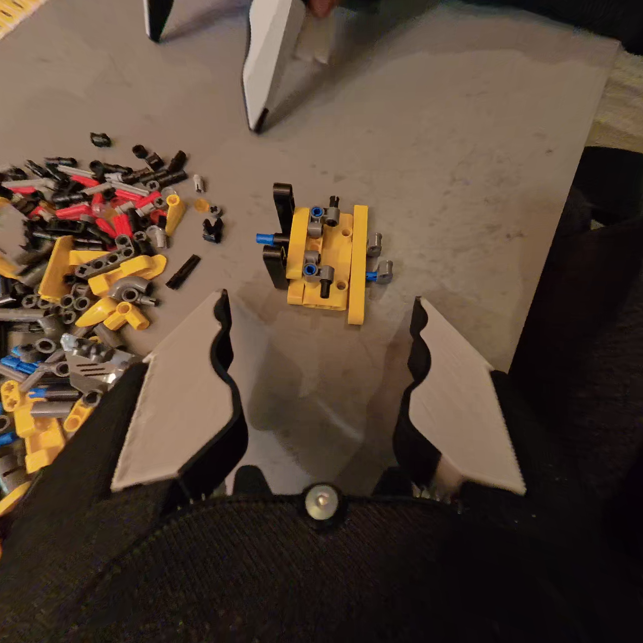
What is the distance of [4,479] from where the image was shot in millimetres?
128

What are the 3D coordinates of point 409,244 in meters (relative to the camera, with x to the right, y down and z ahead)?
(0.053, -0.045, 0.167)

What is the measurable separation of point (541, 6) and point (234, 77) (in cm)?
23.3

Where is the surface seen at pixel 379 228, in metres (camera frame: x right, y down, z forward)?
(0.035, -0.055, 0.170)

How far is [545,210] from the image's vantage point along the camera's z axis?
6.78 inches

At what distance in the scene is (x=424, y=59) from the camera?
203 millimetres

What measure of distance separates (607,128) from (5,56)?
1.718 meters

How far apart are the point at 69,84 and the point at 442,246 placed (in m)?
0.270

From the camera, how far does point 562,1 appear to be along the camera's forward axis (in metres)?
0.202

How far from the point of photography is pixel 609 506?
102 mm

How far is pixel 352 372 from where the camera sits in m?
0.148

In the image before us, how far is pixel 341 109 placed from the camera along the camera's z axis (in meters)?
0.192

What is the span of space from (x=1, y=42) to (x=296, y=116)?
0.712ft

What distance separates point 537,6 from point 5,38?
38.7 cm

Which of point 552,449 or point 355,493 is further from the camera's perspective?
point 355,493

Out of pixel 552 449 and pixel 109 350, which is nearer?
pixel 552 449

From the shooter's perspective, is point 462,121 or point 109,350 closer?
point 109,350

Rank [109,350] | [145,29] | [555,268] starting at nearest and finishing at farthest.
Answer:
[109,350] < [555,268] < [145,29]

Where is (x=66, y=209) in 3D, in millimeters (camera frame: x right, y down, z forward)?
(-142, -62, 162)

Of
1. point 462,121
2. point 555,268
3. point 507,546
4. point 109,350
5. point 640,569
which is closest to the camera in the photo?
point 507,546

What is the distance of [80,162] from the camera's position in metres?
0.181

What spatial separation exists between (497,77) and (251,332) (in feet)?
0.806

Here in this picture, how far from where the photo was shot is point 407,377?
0.148 m
